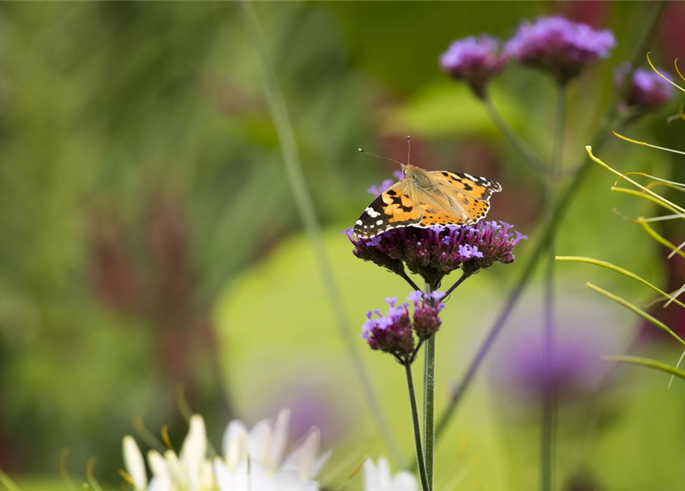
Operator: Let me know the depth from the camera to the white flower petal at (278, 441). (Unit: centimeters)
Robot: The white flower petal at (278, 441) sits about 42.3 cm away.
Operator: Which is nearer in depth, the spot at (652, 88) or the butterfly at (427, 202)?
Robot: The butterfly at (427, 202) is nearer the lens.
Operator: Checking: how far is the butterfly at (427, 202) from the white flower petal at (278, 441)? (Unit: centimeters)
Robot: Just about 9.4 cm.
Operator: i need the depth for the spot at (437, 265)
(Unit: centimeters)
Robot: Maybe 38.4 cm.
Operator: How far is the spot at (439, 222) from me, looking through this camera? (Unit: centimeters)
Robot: It's 38.9 cm away.
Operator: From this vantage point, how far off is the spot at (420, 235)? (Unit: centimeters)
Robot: Its depth is about 39.6 cm.
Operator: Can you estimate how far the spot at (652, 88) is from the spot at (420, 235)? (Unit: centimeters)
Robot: My estimate is 21.8 cm.
